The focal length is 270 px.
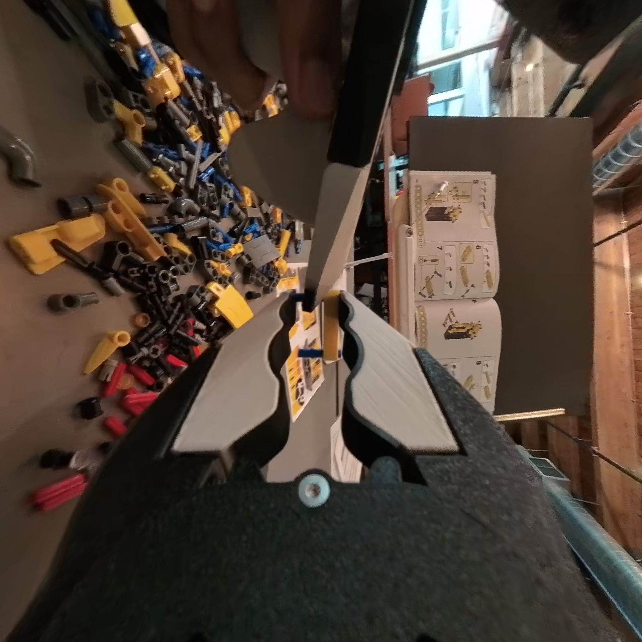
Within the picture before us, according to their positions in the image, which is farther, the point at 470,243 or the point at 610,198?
the point at 610,198

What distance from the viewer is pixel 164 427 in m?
0.07

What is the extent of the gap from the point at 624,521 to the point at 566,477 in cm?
110.4

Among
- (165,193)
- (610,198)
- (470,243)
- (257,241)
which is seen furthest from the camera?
(610,198)

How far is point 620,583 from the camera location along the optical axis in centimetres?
245.9

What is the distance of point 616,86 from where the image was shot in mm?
2349

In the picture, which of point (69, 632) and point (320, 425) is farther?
point (320, 425)

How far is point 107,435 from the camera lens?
13.0cm

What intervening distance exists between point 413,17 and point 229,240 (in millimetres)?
167

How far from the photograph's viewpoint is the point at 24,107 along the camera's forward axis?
4.11 inches

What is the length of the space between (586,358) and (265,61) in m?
0.57

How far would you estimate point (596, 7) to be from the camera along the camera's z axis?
99 millimetres

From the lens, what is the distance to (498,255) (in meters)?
0.40

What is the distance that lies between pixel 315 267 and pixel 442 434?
81 mm

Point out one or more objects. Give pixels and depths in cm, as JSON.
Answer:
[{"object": "yellow beam", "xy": [330, 326], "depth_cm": 13.9}]

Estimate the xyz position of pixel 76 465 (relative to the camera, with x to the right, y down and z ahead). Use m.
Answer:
(-0.106, 0.063, 0.117)

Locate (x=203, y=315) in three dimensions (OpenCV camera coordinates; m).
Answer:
(-0.080, -0.004, 0.183)

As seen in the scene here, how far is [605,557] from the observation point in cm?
266.4
